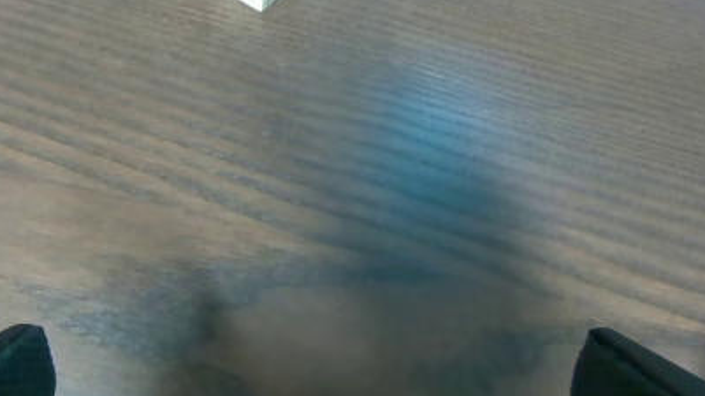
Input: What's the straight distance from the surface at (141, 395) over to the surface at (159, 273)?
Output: 0.035 metres
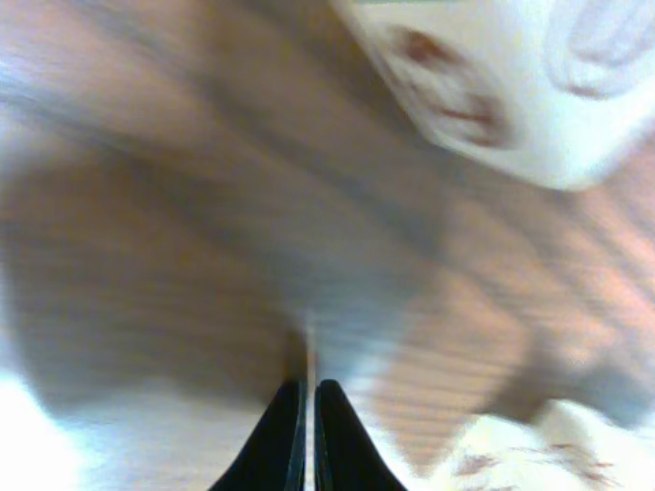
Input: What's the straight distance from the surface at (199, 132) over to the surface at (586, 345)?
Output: 0.129 metres
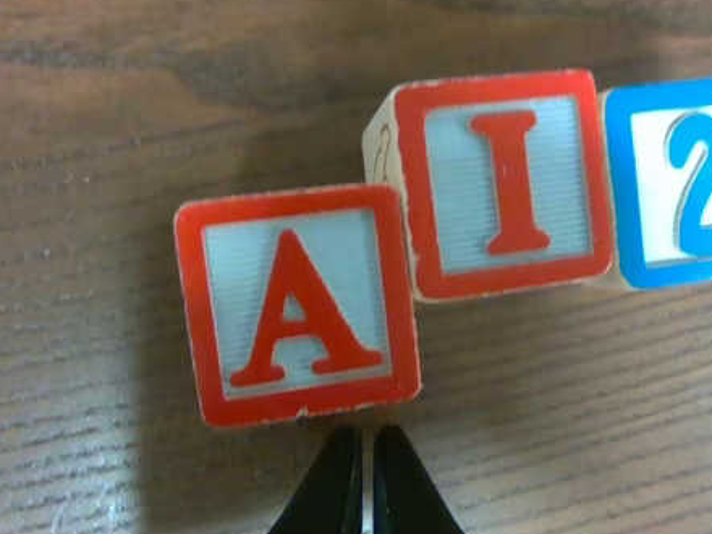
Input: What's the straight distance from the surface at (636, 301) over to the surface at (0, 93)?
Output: 0.127 metres
